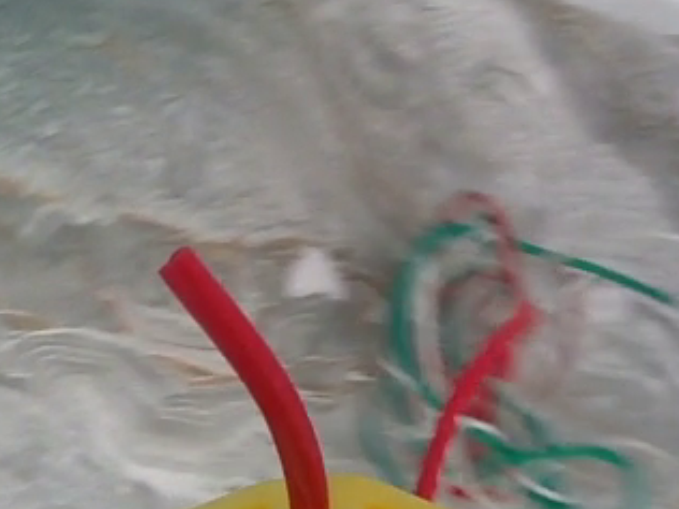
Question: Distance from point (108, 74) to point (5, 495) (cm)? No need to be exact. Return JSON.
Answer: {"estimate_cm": 12}

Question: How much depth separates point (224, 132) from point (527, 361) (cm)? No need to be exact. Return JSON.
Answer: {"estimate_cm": 6}

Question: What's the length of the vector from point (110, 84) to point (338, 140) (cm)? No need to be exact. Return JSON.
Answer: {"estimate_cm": 8}

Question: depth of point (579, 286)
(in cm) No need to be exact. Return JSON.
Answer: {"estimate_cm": 34}

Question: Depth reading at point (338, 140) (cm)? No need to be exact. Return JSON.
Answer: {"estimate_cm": 29}

